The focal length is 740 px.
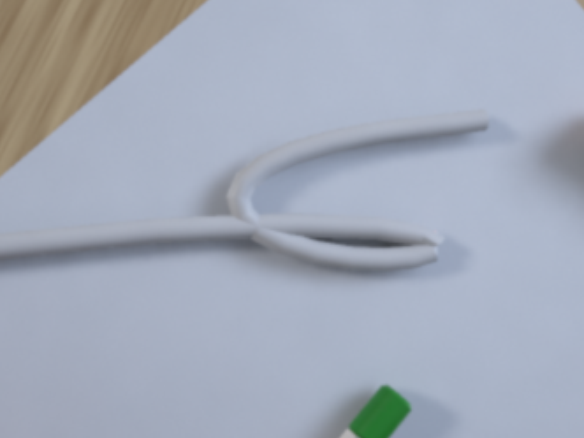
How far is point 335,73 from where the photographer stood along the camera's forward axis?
19.1cm

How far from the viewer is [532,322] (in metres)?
0.200

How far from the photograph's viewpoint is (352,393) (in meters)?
0.189

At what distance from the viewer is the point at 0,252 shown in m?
0.169

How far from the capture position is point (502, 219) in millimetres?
199

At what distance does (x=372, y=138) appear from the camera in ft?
0.612

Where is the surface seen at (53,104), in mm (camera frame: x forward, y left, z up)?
(178, 56, 27)

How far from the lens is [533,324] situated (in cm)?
20.0

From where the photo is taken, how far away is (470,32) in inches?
7.84

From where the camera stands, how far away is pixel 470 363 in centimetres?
19.6

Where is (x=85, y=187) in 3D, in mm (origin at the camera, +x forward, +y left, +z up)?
(178, 49, 7)

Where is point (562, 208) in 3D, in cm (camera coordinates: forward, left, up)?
(20.3, -7.5, 0.3)
